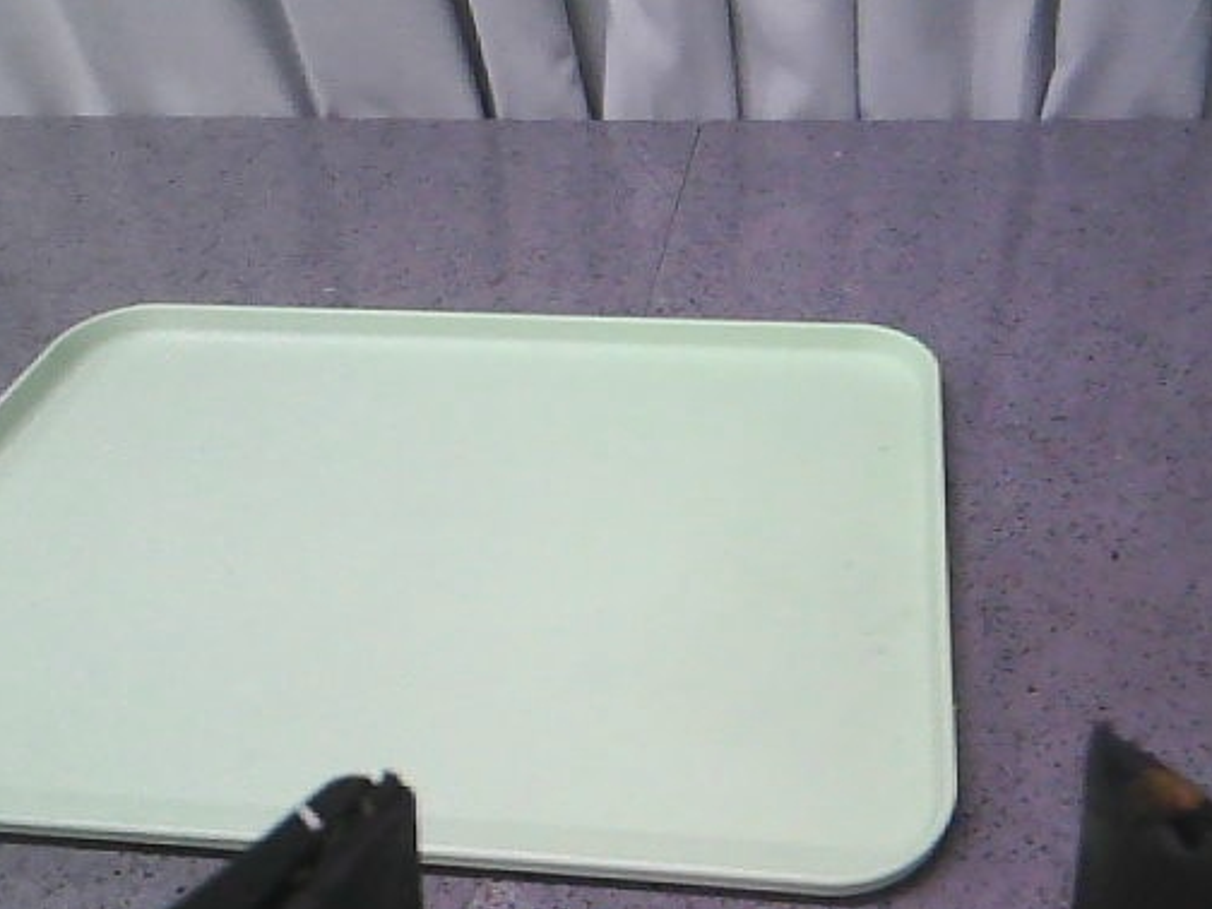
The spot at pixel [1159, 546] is 0 mm above the table.
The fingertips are 180 mm off the table.
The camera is 281 mm above the table.
